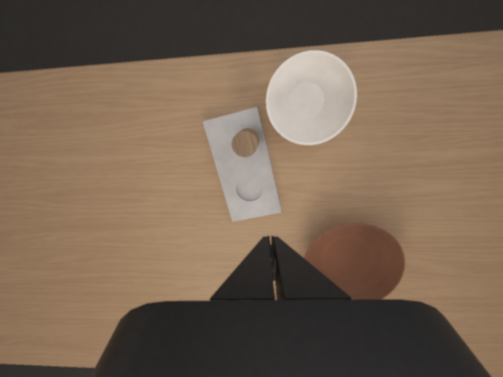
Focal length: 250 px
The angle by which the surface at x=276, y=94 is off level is 57 deg.
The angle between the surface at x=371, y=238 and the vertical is 59 deg.
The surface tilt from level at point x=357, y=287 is 34 deg.
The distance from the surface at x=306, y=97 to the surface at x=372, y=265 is 34.7 centimeters.
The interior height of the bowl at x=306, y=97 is 5.2 centimeters.
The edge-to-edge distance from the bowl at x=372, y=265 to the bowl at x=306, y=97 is 15.4 centimeters.
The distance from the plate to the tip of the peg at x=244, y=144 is 5.3 centimeters.
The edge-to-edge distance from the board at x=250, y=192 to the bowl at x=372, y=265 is 7.6 centimeters.
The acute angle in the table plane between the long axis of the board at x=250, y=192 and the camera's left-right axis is 76 deg.
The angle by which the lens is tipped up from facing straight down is 19 deg.
